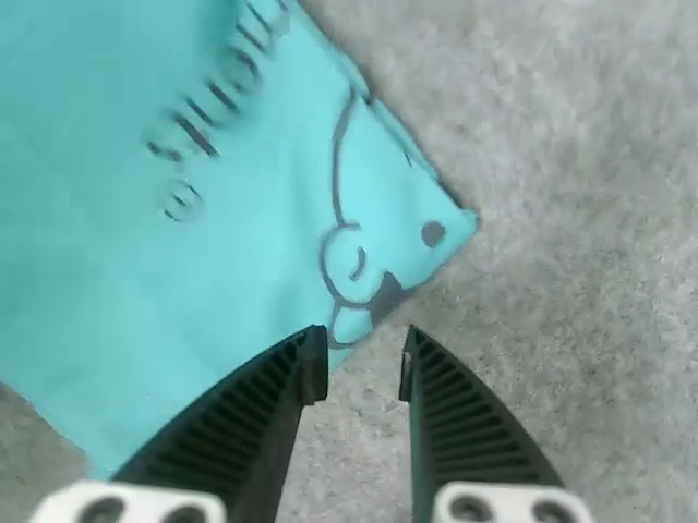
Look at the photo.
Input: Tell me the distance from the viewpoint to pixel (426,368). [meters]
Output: 0.115
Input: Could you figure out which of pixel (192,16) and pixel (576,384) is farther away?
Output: pixel (576,384)
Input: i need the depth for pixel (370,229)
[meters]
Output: 0.179
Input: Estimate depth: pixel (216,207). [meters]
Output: 0.172
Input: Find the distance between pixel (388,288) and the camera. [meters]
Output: 0.184
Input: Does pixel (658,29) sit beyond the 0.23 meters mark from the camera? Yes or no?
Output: No
